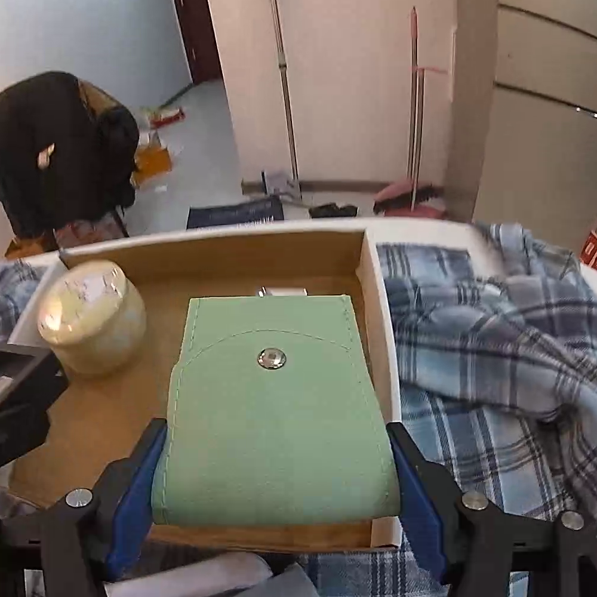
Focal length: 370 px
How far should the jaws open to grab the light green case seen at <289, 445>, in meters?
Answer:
~0.067m
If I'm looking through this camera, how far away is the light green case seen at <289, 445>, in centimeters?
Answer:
~10.4cm
